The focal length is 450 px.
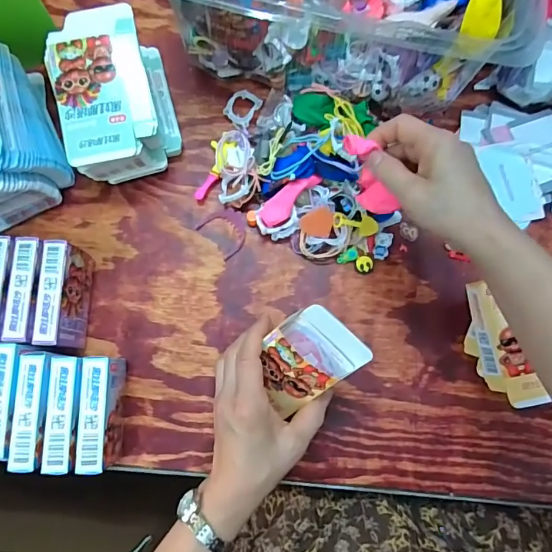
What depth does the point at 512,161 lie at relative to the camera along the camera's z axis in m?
0.49

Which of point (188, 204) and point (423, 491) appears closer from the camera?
point (423, 491)

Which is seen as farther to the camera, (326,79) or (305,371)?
(326,79)

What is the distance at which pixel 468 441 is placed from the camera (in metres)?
0.44

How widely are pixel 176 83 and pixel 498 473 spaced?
52.6 centimetres

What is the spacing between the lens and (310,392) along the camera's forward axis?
14.72 inches

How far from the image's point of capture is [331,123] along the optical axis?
463 mm

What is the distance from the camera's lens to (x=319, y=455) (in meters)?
0.43

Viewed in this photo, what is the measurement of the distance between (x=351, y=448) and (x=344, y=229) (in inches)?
8.43

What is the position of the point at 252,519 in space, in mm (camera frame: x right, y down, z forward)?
(-23, 242, 451)

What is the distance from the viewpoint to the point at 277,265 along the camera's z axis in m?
0.47

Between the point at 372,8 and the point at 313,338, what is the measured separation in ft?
1.19

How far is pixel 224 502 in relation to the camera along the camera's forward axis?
340 mm

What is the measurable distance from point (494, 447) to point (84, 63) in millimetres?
536

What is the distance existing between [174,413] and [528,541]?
36.2 cm

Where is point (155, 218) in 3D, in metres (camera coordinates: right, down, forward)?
(-0.126, -0.060, 0.478)

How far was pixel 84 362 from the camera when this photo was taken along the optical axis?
0.38 meters

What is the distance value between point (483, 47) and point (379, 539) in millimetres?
442

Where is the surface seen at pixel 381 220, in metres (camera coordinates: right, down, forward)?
(0.111, -0.058, 0.476)

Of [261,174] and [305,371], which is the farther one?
[261,174]

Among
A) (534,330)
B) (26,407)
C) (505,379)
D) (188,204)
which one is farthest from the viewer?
(188,204)

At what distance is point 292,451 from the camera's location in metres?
0.35

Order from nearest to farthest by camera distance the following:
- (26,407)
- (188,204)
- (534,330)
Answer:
(534,330) → (26,407) → (188,204)
